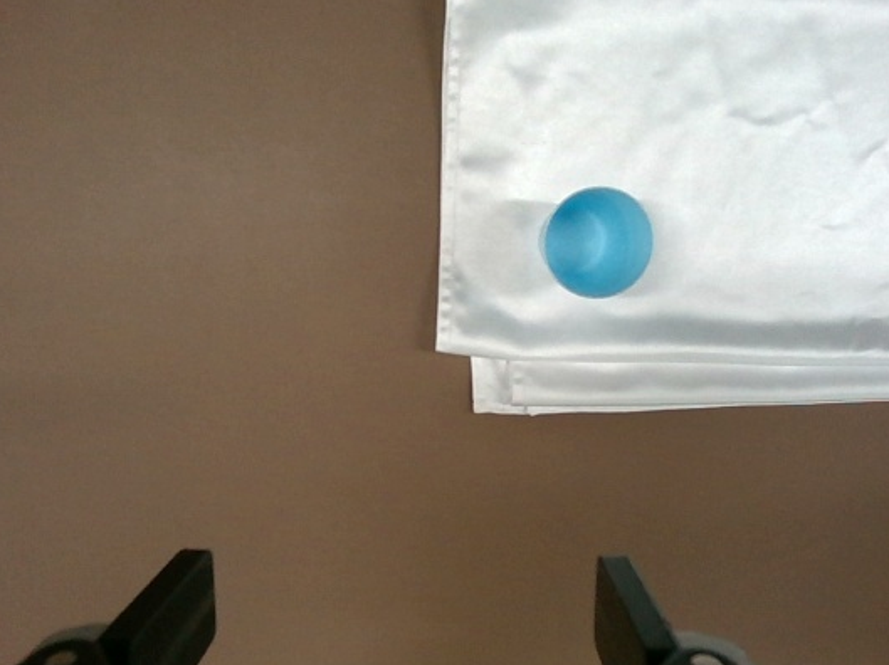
Please tell me how far I should go up or down in the gripper's frame to center on the blue cup. I need it in cm. A rough figure will do. Write numbers in words. Answer: Up: eleven centimetres
What lateral offset do the fingertips have to make up to be aligned with the blue cup in cm? A rough figure will do. Write numbers in words. Answer: Right: eleven centimetres
After going 60 centimetres forward, am I still short of the blue cup? Return a boolean. Answer: False
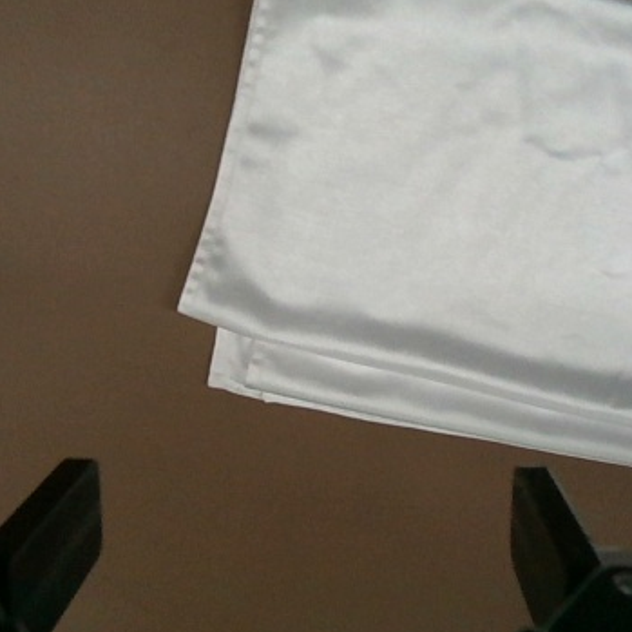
Please tell me how far I should go up or down in the gripper's frame to center on the white cloth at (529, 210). I need it in cm. A rough figure will do. Write numbers in words. Answer: Up: five centimetres
What lateral offset do the fingertips have to make up to be aligned with the white cloth in cm? A rough figure will do. Write numbers in words. Answer: Right: fifteen centimetres
After going 80 centimetres forward, am I still short of the white cloth? Return a boolean. Answer: False
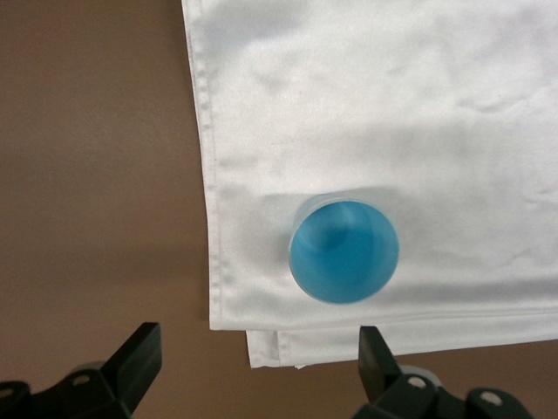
Please tell me how far I should go up or down in the gripper's frame to center on the blue cup. I need it in cm. A rough figure will do. Write numbers in words. Answer: Up: two centimetres
What lateral offset do the fingertips have to make up to be aligned with the blue cup in cm? A rough figure will do. Write numbers in words. Answer: Right: seven centimetres
After going 10 centimetres forward, am I still short of the blue cup? Return a boolean. Answer: True
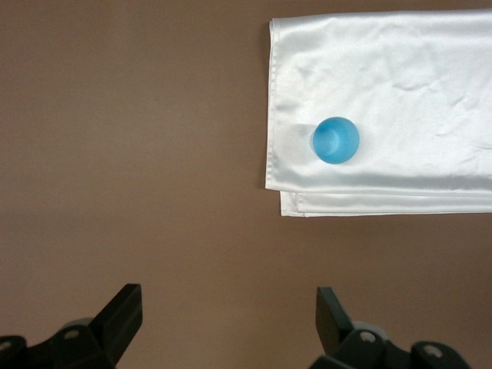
Please tell me how far I should go up or down in the gripper's frame to center on the blue cup. I need it in cm. A rough figure will do. Write numbers in words. Answer: Up: eleven centimetres
What lateral offset do the fingertips have to make up to be aligned with the blue cup in cm? A rough figure will do. Write numbers in words. Answer: Right: fifteen centimetres
After going 20 centimetres forward, am I still short of the blue cup? Return a boolean. Answer: True
